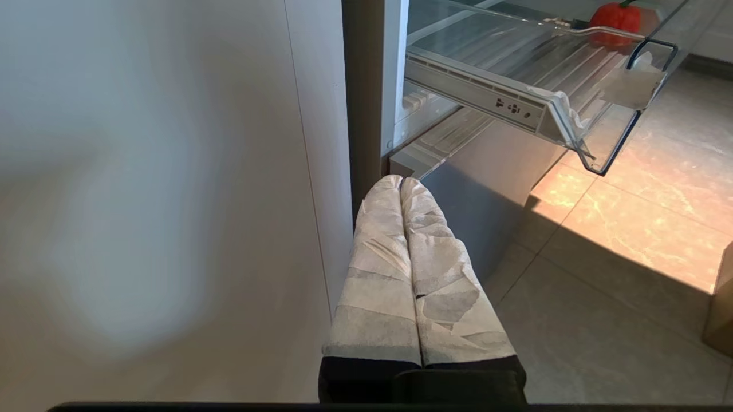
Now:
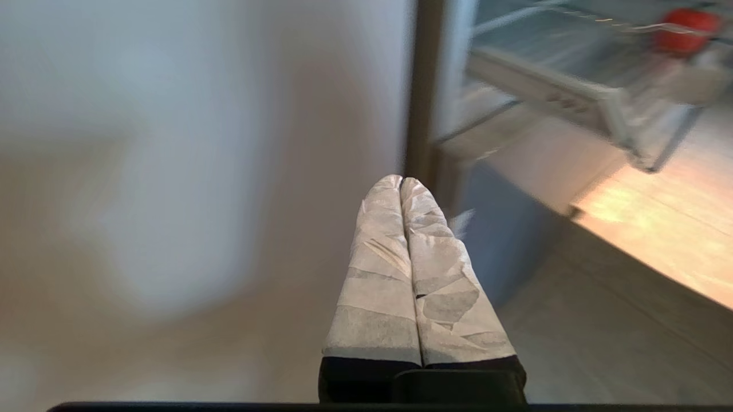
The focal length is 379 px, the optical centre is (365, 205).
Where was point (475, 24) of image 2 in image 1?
[412, 30]
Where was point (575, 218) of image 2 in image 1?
[533, 207]
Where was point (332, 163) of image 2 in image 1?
[275, 189]
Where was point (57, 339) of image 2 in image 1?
out of view
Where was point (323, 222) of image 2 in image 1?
[273, 250]
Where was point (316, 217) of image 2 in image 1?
[265, 246]
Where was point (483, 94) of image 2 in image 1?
[429, 101]
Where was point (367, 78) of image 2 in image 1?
[303, 96]
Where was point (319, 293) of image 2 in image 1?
[279, 321]
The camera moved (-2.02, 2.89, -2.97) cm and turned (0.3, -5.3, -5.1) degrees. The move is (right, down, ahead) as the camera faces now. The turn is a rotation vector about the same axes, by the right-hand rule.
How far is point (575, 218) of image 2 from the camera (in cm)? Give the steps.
Match in image 1: (533, 207)
Lens distortion: small
With the camera's turn undone = (533, 207) rotated by (-0.3, 5.3, 5.1) degrees = (576, 226)
Disparity in y = 226 - 218 = 8 px, too small to triangulate
Depth by eye: about 156.2 cm
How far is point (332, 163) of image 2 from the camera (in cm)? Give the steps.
Match in image 1: (275, 189)
Lens distortion: small
With the camera's turn undone = (275, 189) rotated by (-0.3, 5.3, 5.1) degrees = (313, 185)
Disparity in y = 185 - 163 = 22 px
Pixels from centre = 185 - 205 = -20 px
Depth = (focal length * move down - pixels from centre * move ahead) / disparity = (379 * 2.89 - (-20) * (-2.97)) / 22 = (1095.31 - 59.4) / 22 = 1035.91 / 22 = 47.1 cm
